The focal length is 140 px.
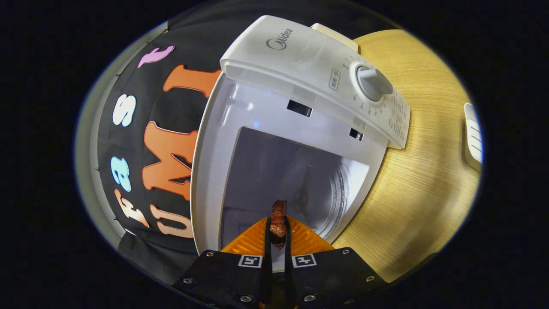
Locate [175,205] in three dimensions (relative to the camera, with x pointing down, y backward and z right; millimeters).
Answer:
(282, -523, -513)

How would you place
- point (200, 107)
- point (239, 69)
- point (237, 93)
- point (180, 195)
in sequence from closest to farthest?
point (239, 69)
point (237, 93)
point (200, 107)
point (180, 195)

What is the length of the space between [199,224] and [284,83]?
0.174 m

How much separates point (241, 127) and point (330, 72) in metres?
0.082

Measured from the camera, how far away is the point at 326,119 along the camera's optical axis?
116 millimetres

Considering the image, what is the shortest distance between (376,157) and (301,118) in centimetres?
13.9

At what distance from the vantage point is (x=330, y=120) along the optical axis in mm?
117

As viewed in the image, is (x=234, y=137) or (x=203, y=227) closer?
(x=234, y=137)

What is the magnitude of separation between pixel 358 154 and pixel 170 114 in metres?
0.646

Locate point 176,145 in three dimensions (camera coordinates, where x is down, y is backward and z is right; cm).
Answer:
(-5.7, -47.4, -42.7)

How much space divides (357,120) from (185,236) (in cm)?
90.6

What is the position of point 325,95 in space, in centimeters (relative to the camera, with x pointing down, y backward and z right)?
(-4.8, -8.1, 3.4)

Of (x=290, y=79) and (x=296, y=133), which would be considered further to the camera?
(x=296, y=133)

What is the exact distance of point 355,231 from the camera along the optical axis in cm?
18.2

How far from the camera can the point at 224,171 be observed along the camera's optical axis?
0.111 metres

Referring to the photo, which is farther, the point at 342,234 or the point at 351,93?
the point at 342,234

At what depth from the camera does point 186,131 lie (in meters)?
0.473

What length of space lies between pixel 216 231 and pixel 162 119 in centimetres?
58.9

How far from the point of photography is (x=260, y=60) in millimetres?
63

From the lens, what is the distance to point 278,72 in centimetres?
6.9

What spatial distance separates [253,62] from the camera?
6.3 cm

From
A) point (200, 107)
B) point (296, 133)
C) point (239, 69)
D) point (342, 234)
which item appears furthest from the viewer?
point (200, 107)

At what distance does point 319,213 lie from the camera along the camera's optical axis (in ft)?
0.750
